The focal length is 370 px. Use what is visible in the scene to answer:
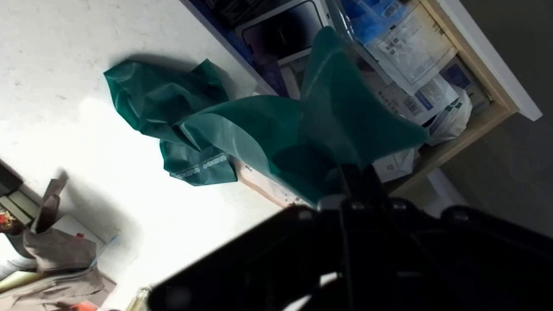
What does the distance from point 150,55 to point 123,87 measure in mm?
67

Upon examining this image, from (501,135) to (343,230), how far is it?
1.70 meters

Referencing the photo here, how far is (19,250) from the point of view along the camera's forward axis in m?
0.65

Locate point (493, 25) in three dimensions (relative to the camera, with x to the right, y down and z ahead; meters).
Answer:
(0.814, -0.488, 1.374)

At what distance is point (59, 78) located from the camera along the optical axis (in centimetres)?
62.4

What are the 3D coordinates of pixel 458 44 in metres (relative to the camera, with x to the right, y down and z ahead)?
(0.332, -0.204, 0.670)

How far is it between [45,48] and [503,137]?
5.290 feet

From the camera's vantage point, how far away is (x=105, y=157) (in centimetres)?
67.7

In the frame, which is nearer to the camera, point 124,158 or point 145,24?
point 145,24

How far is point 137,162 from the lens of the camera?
26.61 inches

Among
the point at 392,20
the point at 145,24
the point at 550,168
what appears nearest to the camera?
the point at 145,24

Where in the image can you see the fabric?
(279,127)

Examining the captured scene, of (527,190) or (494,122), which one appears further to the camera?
(527,190)

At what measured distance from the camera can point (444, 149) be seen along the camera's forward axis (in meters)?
0.76

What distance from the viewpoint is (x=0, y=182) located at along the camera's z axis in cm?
68.3

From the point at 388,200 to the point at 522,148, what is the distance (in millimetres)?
1730

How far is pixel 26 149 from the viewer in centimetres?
68.8

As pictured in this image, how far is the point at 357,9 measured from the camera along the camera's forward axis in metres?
0.68
